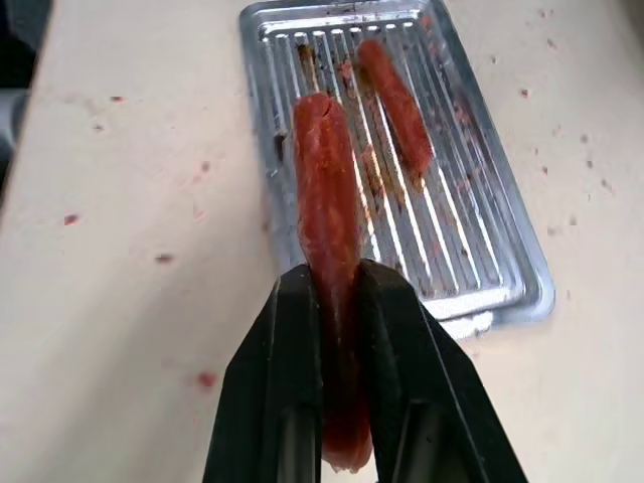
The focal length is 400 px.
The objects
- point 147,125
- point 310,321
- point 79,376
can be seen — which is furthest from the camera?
point 147,125

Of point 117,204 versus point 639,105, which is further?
point 639,105

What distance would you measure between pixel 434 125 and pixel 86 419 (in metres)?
0.24

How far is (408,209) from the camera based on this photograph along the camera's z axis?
0.726 ft

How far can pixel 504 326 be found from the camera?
0.21 m

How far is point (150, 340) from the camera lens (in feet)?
0.65

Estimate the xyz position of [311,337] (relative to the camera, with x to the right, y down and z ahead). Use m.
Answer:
(-0.001, 0.016, 0.066)

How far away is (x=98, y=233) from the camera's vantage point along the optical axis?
209 millimetres

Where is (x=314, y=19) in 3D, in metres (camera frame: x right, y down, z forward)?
(-0.001, -0.142, 0.254)

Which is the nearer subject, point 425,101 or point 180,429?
point 180,429

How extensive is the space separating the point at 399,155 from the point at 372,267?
0.16 meters

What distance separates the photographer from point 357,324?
80 millimetres

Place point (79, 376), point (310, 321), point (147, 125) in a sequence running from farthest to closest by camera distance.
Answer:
1. point (147, 125)
2. point (79, 376)
3. point (310, 321)

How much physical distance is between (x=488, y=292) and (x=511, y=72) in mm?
158

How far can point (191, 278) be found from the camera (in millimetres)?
207

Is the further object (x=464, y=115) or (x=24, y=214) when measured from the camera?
(x=464, y=115)

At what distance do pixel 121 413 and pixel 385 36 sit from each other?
0.873 ft

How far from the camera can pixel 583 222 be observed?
9.14 inches

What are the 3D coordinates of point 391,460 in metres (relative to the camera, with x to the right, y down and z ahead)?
(0.012, 0.035, 0.062)

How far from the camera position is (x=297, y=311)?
0.235ft

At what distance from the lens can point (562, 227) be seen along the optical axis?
0.23m

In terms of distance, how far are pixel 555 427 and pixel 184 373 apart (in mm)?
188

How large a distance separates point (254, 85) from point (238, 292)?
0.12m
